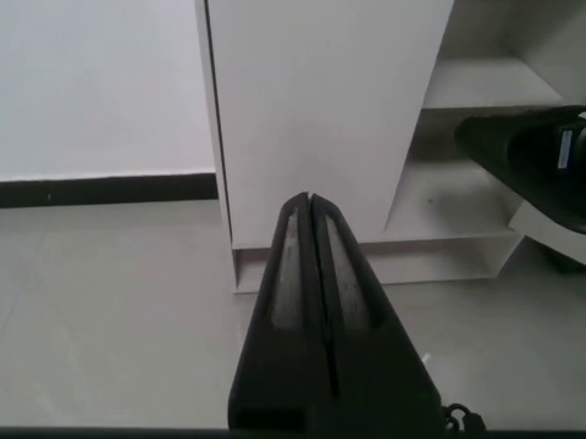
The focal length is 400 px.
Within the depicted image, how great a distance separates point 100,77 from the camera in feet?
1.89

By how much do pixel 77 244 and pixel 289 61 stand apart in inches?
20.03

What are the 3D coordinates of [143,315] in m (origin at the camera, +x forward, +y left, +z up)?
(0.598, 0.230, -0.147)

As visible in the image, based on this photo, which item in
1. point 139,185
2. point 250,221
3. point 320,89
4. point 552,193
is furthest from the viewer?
point 139,185

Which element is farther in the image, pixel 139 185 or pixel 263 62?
pixel 139 185

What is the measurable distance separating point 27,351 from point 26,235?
21.8 centimetres

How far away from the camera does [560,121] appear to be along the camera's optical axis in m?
0.33

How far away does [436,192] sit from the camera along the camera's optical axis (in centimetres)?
61.3

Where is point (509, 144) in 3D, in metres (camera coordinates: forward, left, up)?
(0.331, -0.177, 0.062)

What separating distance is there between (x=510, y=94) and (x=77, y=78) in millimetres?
591

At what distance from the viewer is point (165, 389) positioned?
0.53 meters

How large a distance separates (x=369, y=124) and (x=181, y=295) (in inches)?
15.40

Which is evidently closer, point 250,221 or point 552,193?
point 552,193

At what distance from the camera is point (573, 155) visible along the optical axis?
12.48 inches

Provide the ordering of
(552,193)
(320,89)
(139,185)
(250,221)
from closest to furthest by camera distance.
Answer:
(552,193) < (320,89) < (250,221) < (139,185)

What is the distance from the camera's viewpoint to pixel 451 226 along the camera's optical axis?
1.894 ft

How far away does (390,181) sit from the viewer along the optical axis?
49.6 cm

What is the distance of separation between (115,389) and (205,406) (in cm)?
12.7

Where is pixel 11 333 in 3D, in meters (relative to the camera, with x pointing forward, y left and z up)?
(0.565, 0.417, -0.169)

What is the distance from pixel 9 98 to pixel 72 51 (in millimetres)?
131

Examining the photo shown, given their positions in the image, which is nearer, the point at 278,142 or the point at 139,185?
the point at 278,142

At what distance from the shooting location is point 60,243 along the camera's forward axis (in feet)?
2.19

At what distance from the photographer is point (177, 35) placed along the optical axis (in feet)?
1.80
